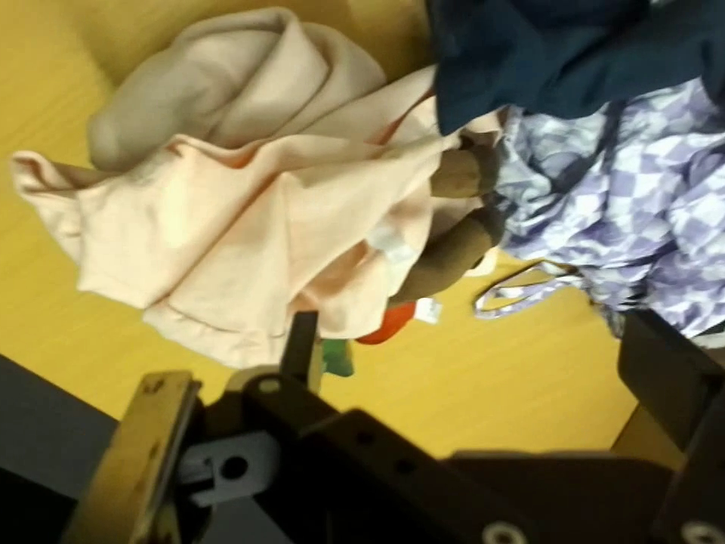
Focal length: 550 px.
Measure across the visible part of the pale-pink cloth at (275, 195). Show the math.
Physical size ≈ 17.5 cm
Edge pixels: (91, 121), (420, 253)
Size in pixels = √((420 − 91)² + (253 − 121)²) = 354 px
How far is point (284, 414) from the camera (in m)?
0.104
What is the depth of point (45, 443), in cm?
178.5
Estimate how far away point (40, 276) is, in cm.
40.9
